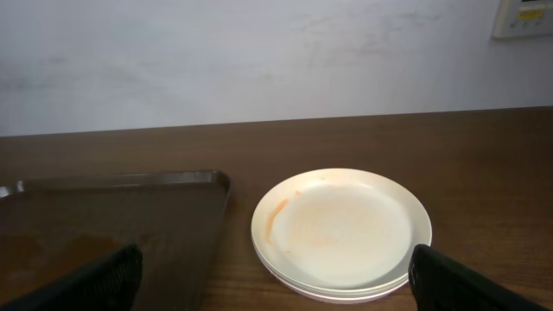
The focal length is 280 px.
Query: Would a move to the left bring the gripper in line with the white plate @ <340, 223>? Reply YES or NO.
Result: NO
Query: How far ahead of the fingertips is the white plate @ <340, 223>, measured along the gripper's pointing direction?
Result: 19.3cm
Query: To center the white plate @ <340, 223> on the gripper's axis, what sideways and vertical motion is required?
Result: right 7.7cm, down 13.8cm
